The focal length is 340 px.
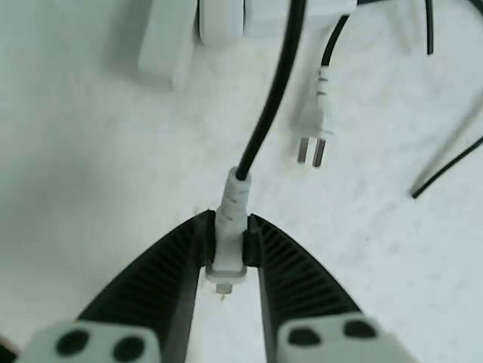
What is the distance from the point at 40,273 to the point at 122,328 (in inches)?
6.77

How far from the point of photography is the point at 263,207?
21.6 cm

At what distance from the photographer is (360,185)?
0.712 feet

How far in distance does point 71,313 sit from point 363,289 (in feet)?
0.62

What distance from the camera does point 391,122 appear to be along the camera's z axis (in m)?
0.21

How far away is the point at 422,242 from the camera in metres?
0.23

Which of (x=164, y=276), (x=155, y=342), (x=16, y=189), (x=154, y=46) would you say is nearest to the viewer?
(x=155, y=342)

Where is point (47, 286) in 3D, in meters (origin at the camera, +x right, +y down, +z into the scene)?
(-0.122, 0.066, 0.217)

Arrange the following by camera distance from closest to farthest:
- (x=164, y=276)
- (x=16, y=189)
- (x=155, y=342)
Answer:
(x=155, y=342) → (x=164, y=276) → (x=16, y=189)

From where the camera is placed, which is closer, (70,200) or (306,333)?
(306,333)

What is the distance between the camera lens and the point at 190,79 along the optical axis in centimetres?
20.1

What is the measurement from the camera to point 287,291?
0.306 feet

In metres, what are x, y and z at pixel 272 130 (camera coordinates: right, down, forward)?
(0.019, -0.031, 0.208)

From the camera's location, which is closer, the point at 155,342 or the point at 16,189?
the point at 155,342

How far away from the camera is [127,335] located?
7.5cm

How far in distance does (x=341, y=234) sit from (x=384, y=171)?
4.8cm

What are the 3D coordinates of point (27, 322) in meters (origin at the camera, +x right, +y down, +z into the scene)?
(-0.138, 0.091, 0.221)

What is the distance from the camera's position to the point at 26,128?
0.20 metres

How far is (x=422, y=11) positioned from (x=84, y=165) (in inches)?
8.57

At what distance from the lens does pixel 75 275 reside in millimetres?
217

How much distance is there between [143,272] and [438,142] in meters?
0.20

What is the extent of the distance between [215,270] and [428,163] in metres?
0.16

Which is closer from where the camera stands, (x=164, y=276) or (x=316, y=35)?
(x=164, y=276)
